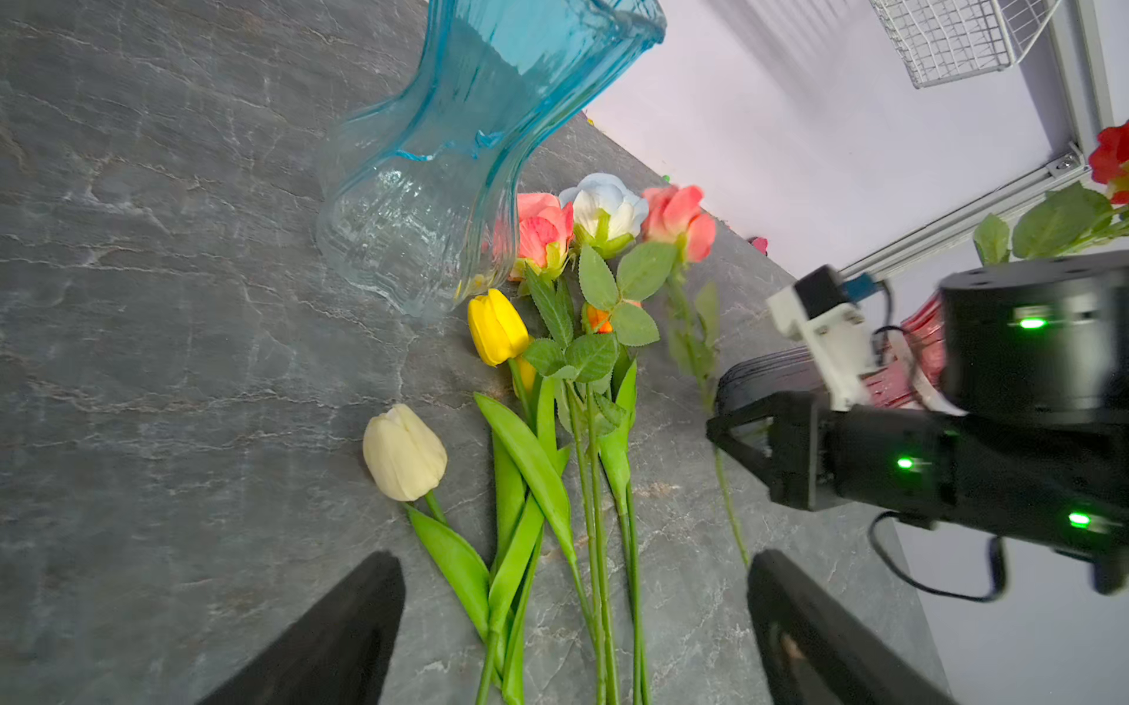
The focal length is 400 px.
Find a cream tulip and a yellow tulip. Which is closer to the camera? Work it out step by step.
Cream tulip: pixel (406, 453), depth: about 19.1 cm
Yellow tulip: pixel (500, 333), depth: about 24.6 cm
Depths: 19.1 < 24.6
Closer: cream tulip
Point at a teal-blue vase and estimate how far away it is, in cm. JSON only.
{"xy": [421, 160], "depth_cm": 17.7}
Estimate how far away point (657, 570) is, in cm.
30.0
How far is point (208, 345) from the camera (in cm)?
18.9
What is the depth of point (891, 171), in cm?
60.9
